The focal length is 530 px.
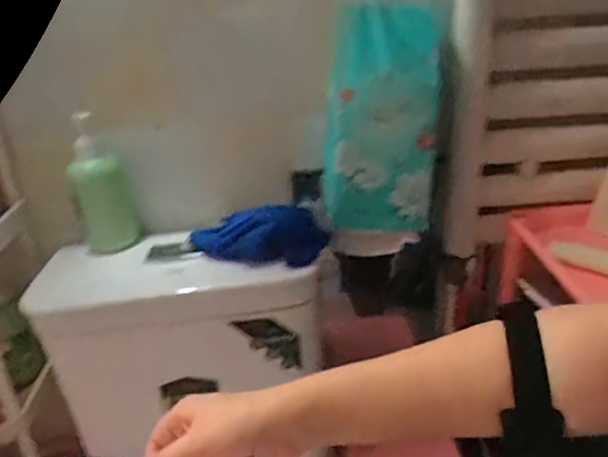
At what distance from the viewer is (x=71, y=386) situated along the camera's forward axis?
2.314 feet

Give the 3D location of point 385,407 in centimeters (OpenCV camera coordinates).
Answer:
(5.5, 12.2, 36.1)

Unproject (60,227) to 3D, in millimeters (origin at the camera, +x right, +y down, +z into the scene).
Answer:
(-383, -2, 837)

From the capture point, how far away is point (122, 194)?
0.767m

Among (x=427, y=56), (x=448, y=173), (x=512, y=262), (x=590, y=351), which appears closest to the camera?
(x=590, y=351)

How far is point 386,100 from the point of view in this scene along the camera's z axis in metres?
0.788

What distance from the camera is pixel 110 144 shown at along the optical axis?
2.890 ft

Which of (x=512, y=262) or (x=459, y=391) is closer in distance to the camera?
(x=459, y=391)

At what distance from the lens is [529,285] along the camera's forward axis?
29.82 inches

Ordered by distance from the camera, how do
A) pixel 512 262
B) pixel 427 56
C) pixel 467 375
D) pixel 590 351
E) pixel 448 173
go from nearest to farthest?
1. pixel 590 351
2. pixel 467 375
3. pixel 427 56
4. pixel 512 262
5. pixel 448 173

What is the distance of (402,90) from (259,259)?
1.022 feet

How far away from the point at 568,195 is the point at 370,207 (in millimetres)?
353

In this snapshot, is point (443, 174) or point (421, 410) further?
point (443, 174)

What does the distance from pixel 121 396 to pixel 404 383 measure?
482mm

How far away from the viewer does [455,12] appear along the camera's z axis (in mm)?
845

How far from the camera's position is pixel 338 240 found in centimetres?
75.4

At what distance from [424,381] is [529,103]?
2.143 ft

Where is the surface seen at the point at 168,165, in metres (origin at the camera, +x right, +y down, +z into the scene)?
(-0.226, -0.105, 0.886)

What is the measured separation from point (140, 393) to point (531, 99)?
2.380 feet

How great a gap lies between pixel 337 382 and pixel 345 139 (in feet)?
1.461

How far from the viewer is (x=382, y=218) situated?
75.4 cm

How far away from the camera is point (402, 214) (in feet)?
2.386
